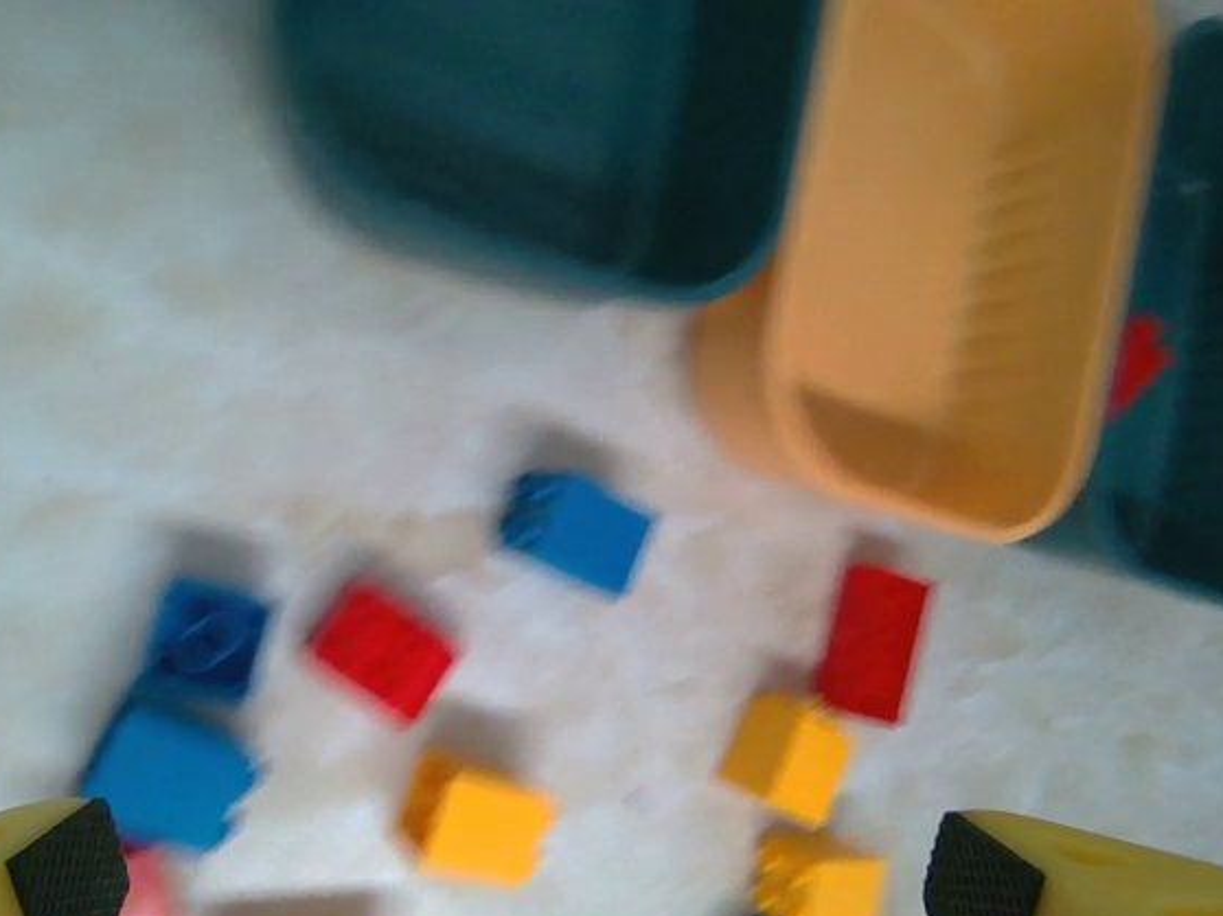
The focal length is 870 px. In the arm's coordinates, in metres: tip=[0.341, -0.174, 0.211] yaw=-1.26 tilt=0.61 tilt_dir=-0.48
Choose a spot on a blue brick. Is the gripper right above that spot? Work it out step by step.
Blue brick: at (169, 772)
Spot straight below the gripper: (253, 629)
Gap right in the picture ≈ -0.024 m
Gap up in the picture ≈ -0.036 m
Picture right, in the arm's axes = (cos(yaw), sin(yaw)) = (cos(-1.26), sin(-1.26)) = (0.306, -0.952)
Picture up, in the arm's axes = (-sin(yaw), cos(yaw)) = (0.952, 0.306)
Move = gap right * picture right + gap up * picture up = -0.024 * (0.306, -0.952) + (-0.036) * (0.952, 0.306) = (-0.042, 0.012) m
Goal = tip + move = (0.341, -0.174) + (-0.042, 0.012) = (0.299, -0.162) m
Distance to move = sqrt((-0.042)^2 + 0.012^2) = 0.044 m
Lined up (within 0.02 m)? 0.044 >= 0.02, so no
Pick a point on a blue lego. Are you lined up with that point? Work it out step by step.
Blue lego: at (568, 524)
Spot straight below the gripper: (253, 629)
Gap right in the picture ≈ 0.097 m
Gap up in the picture ≈ 0.031 m
Picture right, in the arm's axes = (cos(yaw), sin(yaw)) = (cos(-1.26), sin(-1.26)) = (0.306, -0.952)
Picture up, in the arm's axes = (-sin(yaw), cos(yaw)) = (0.952, 0.306)
Move = gap right * picture right + gap up * picture up = 0.097 * (0.306, -0.952) + 0.031 * (0.952, 0.306) = (0.059, -0.083) m
Goal = tip + move = (0.341, -0.174) + (0.059, -0.083) = (0.400, -0.257) m
Distance to move = sqrt(0.059^2 + (-0.083)^2) = 0.102 m
Lined up (within 0.02 m)? 0.102 >= 0.02, so no
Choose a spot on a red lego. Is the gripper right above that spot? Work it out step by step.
Red lego: at (879, 608)
Spot straight below the gripper: (253, 629)
Gap right in the picture ≈ 0.250 m
Gap up in the picture ≈ -0.005 m (measured in the arm's xy plane; from this camera angle, the point appears above the landing spot)
Picture right, in the arm's axes = (cos(yaw), sin(yaw)) = (cos(-1.26), sin(-1.26)) = (0.306, -0.952)
Picture up, in the arm's axes = (-sin(yaw), cos(yaw)) = (0.952, 0.306)
Move = gap right * picture right + gap up * picture up = 0.250 * (0.306, -0.952) + (-0.005) * (0.952, 0.306) = (0.072, -0.240) m
Goal = tip + move = (0.341, -0.174) + (0.072, -0.240) = (0.413, -0.414) m
Distance to move = sqrt(0.072^2 + (-0.240)^2) = 0.251 m
Lined up (within 0.02 m)? 0.251 >= 0.02, so no
